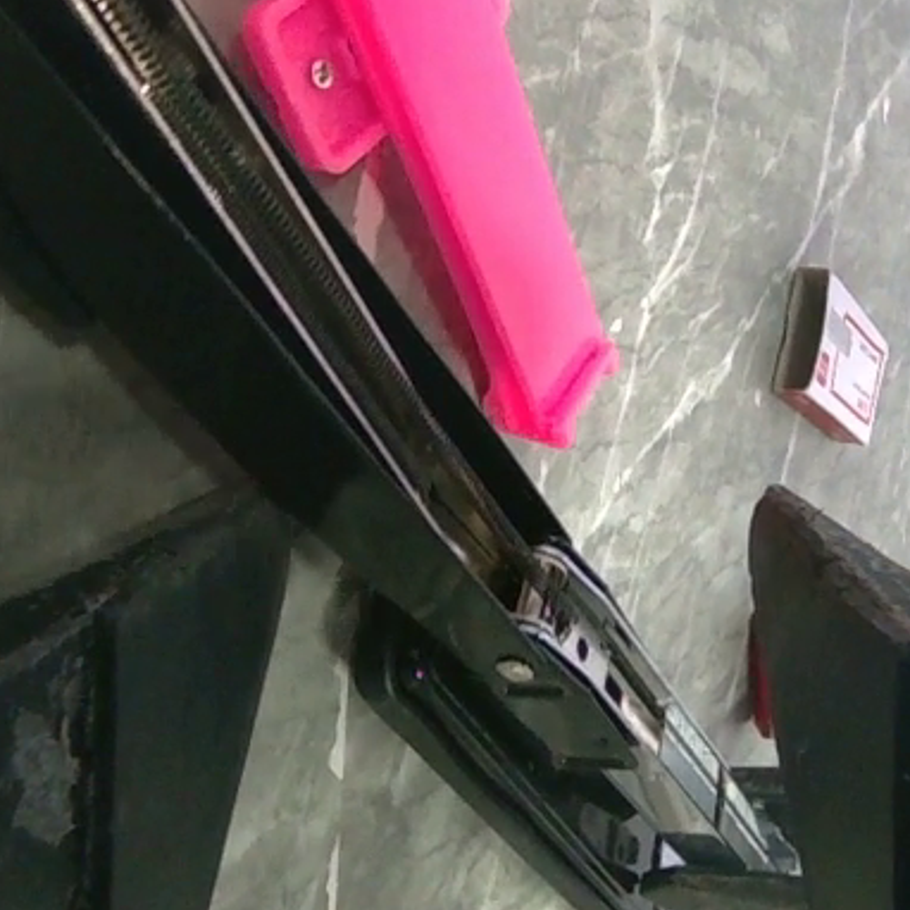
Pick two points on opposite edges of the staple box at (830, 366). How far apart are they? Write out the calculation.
True span: about 4.6 cm
Edges: (819, 430), (845, 287)
Span in the image = sqrt((845 - 819)^2 + (430 - 287)^2) = 145 px
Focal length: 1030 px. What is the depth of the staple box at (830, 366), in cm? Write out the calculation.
Depth = focal length * true span / span in the image = 1030 * 4.6 / 145 = 32.7 cm
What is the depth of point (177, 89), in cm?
11.1
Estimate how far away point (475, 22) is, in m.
0.152
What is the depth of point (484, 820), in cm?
20.4
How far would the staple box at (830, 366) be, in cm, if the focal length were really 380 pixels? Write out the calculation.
Depth = focal length * true span / span in the image = 380 * 4.6 / 145 = 12.1 cm
